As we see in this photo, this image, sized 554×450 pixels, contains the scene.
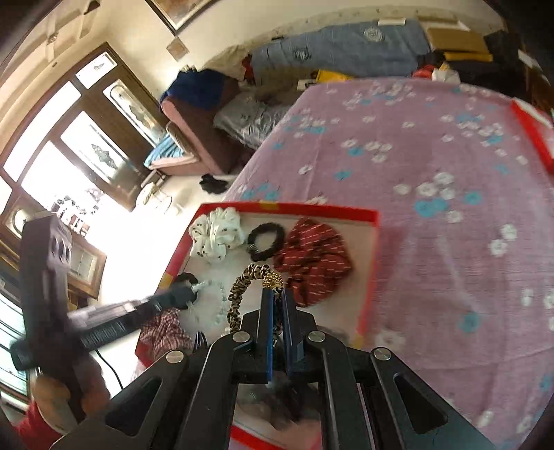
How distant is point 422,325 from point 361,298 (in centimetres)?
6.8

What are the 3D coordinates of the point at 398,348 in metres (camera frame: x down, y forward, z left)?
(0.099, 0.149, -0.112)

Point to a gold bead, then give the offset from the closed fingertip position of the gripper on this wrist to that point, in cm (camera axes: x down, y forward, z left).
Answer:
(273, 280), offset (-1.0, 0.6, 0.1)

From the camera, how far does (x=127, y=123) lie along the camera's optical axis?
2.328 m

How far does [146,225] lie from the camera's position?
2.230 m

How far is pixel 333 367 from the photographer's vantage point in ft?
0.197

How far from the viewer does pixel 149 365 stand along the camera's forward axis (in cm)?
21.6

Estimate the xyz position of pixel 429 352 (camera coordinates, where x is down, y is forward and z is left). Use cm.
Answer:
(10.2, 13.2, -14.0)

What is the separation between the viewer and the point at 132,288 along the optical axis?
5.690 feet

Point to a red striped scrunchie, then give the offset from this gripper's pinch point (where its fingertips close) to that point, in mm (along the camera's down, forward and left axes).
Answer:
[314, 257], offset (-19, 67, -37)

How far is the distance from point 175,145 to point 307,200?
7.450 ft

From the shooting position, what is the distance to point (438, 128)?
244 mm

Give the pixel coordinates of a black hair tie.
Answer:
(264, 240)

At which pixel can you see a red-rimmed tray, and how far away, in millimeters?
(287, 207), 255 millimeters

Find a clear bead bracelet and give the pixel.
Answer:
(213, 297)

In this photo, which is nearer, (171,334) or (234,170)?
(171,334)

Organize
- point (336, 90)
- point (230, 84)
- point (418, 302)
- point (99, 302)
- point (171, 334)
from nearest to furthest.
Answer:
point (418, 302) → point (171, 334) → point (336, 90) → point (230, 84) → point (99, 302)

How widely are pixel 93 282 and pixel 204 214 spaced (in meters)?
3.050

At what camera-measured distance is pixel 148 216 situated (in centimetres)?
234.3

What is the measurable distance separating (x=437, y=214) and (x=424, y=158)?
101 millimetres

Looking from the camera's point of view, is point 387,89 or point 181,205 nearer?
point 387,89

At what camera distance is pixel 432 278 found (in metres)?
0.164

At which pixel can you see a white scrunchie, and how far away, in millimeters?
(216, 232), 242 millimeters
